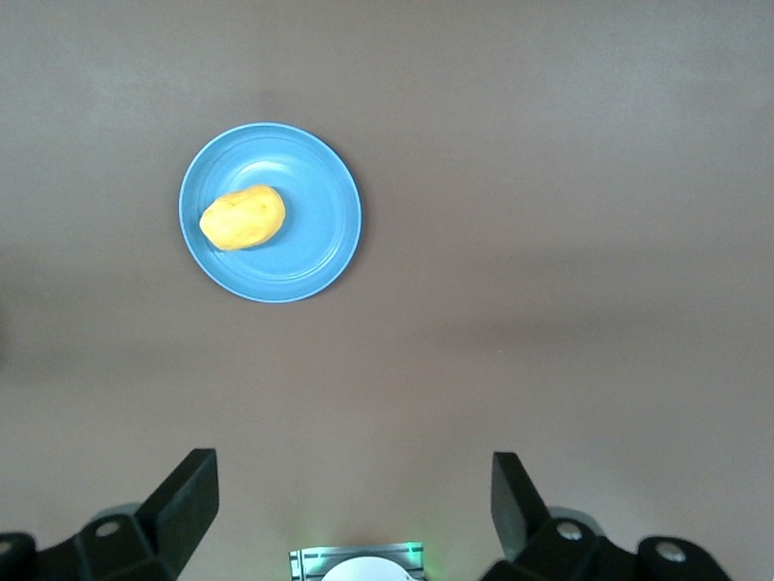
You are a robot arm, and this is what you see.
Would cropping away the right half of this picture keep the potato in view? Yes.
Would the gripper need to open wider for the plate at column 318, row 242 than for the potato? Yes.
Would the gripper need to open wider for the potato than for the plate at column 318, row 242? No.
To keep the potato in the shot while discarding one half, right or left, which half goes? Right.
